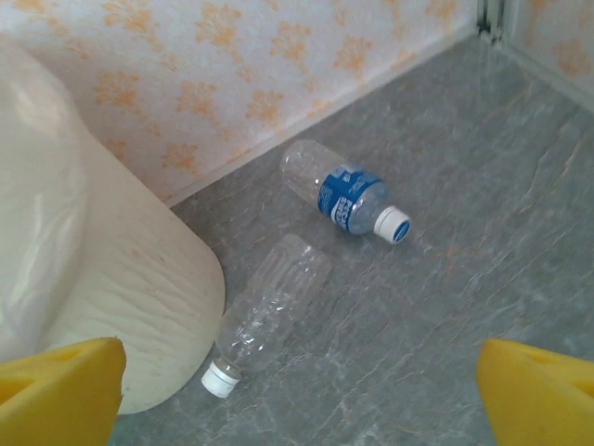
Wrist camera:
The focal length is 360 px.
The distance between the lens and the blue-label bottle at (345,198) is 35.6 centimetres.
The distance between the lens and the back wall at (232,84) is 47.8 centimetres.
The distance between the lens and the surface at (516,206) is 35.3 centimetres.
The distance between the lens and the surface at (405,403) is 30.3 centimetres.
The distance between the lens and the surface at (518,83) is 42.6 centimetres.
The distance between the lens and the surface at (213,34) is 42.7 centimetres.
